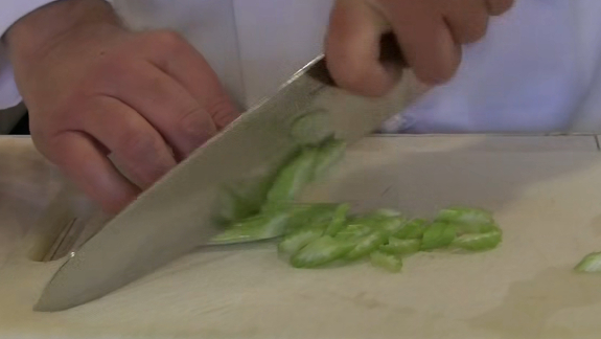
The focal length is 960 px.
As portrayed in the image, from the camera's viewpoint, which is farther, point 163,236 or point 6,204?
point 6,204

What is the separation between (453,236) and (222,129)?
0.20 m

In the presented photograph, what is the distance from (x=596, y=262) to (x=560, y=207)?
0.33ft

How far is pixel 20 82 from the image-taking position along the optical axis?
0.84m

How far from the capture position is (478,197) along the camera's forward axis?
2.58ft

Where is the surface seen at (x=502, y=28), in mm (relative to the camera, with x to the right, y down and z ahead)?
(197, -138, 934)

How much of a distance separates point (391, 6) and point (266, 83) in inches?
11.7

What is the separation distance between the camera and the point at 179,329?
636 millimetres

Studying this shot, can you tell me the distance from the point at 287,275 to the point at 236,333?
84mm

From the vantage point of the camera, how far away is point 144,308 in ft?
2.19

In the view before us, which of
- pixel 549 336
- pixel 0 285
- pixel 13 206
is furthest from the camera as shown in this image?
pixel 13 206

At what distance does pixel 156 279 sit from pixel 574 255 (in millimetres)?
306

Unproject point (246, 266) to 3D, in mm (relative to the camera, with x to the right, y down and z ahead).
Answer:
(-40, 72, 716)

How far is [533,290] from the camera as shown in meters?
0.65

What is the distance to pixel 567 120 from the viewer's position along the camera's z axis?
98cm

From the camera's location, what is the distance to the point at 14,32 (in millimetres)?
850

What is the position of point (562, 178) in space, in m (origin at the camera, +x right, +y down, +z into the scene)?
(0.22, 0.01, 0.80)

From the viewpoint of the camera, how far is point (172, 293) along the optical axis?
68 centimetres

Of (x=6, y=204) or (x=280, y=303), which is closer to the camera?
(x=280, y=303)

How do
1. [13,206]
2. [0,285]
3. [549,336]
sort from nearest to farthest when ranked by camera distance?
1. [549,336]
2. [0,285]
3. [13,206]

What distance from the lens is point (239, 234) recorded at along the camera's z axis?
743 millimetres

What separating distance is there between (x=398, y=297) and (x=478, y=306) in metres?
0.06

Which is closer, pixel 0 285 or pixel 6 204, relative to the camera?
pixel 0 285
